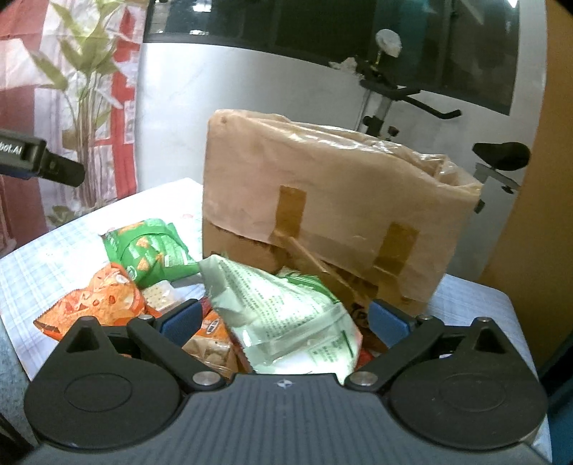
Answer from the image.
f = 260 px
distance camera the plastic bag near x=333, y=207 25.0 centimetres
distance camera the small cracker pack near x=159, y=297 30.2 centimetres
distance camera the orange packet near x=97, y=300 19.7 centimetres
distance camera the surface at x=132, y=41 57.2 centimetres
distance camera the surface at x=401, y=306 25.9 centimetres
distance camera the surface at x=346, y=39 136.7 centimetres
